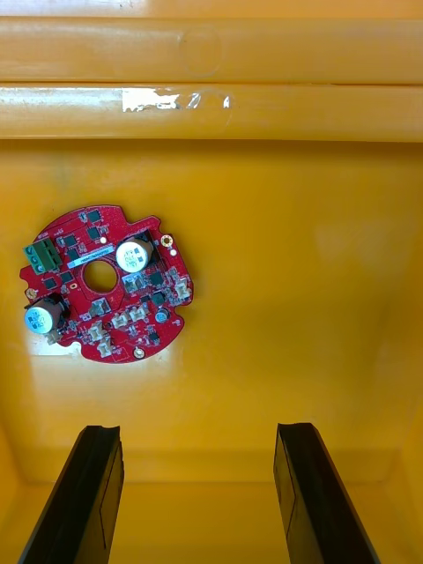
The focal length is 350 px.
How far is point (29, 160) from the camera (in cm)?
16.9
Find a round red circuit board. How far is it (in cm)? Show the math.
Position in the image: (107, 283)
Edge pixels: (74, 210), (136, 360)
Span in pixels = sqrt((136 - 74)**2 + (360 - 210)**2) = 162 px
Real span ~ 9.1 cm
Depth = focal length * real span / span in pixels = 350 * 9.1 / 162 = 19.7 cm
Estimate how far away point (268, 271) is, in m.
0.195
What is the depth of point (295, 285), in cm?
19.8
